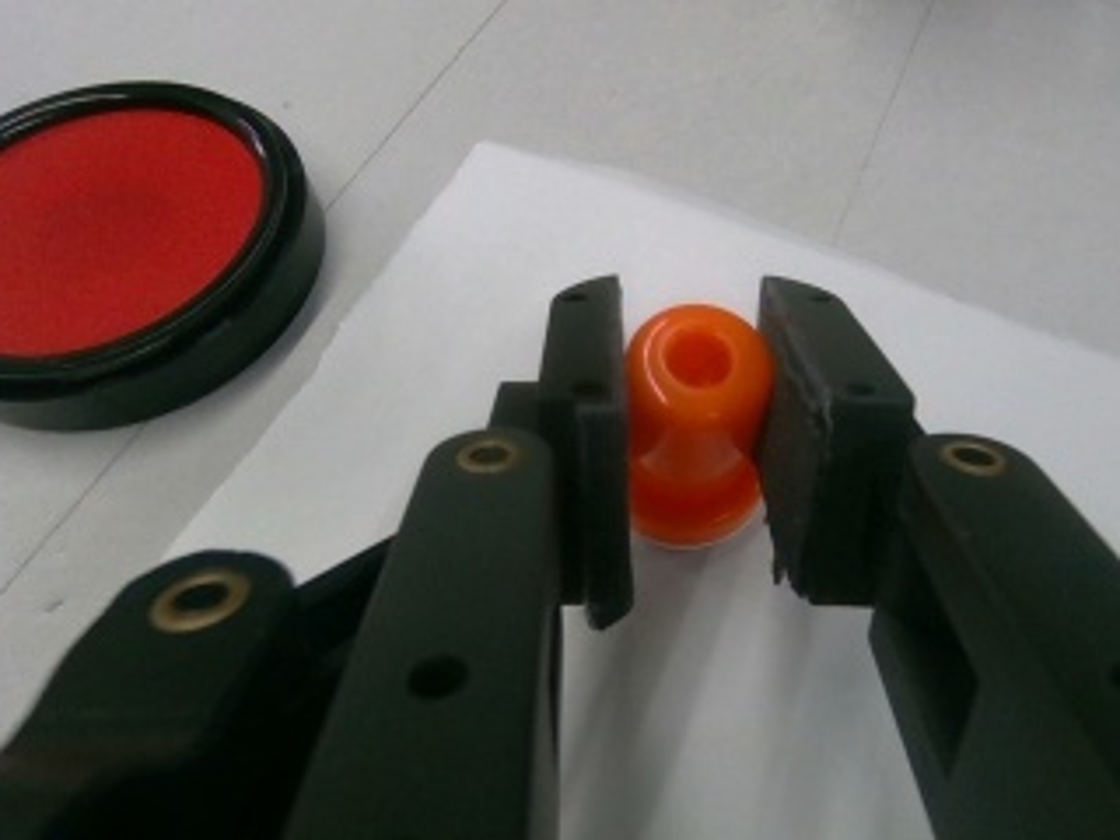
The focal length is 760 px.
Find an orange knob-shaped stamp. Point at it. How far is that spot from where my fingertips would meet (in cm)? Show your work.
Where the fingertips would meet: at (670, 387), depth: about 10.8 cm
Orange knob-shaped stamp: at (694, 421), depth: about 9.4 cm
Ahead = object depth - fingertip depth = 9.4 - 10.8 = -1.4 cm
Right of the fingertips: about 0.2 cm
Down from the fingertips: about 0.5 cm
Straight-line distance = sqrt(ahead^2 + right^2 + down^2) = sqrt((-1.4)^2 + 0.2^2 + 0.5^2) = 1.5 cm
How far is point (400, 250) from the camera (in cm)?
14.0
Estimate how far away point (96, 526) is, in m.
0.11
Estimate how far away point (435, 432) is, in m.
0.12
